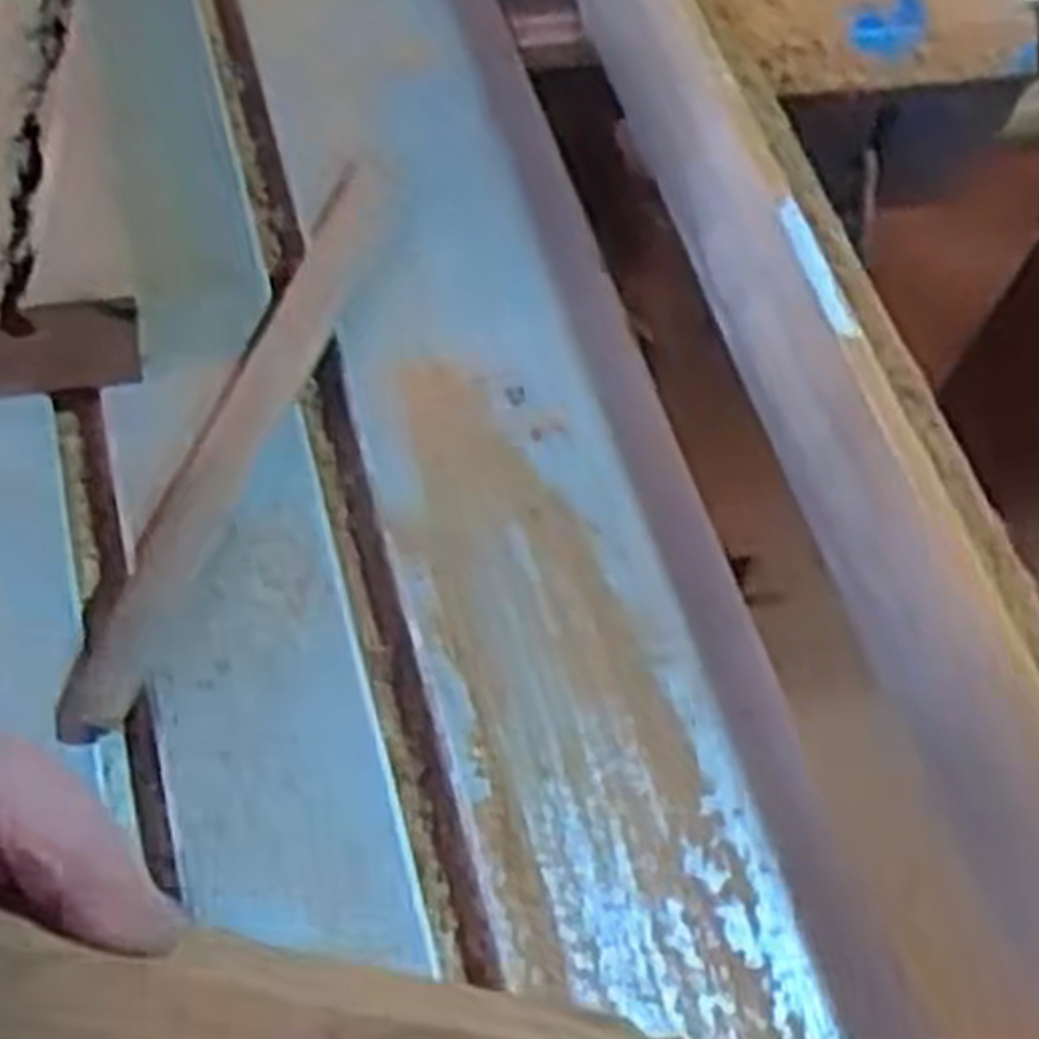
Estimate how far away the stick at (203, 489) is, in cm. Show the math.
Endpoints: (378, 172), (68, 744)
Actual size ≈ 28.6 cm
Size in the image = √((378 - 68)² + (744 - 172)²) = 651 px
Focal length ≈ 1500 px
Distance from the camera = focal length × actual size / size in the image = 1500 × 28.6 / 651 = 65.9 cm
